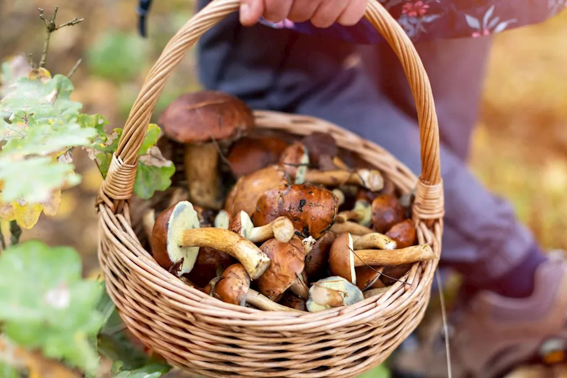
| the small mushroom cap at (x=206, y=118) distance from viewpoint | 59.7 centimeters |
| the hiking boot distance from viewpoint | 81.6 centimeters |
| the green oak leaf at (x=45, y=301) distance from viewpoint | 37.4 centimeters |
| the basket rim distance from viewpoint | 47.7 centimeters |
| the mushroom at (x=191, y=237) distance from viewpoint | 52.3 centimeters |
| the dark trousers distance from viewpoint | 76.0 centimeters |
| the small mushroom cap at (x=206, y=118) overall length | 8.2 centimeters |
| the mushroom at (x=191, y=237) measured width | 5.2 centimeters |
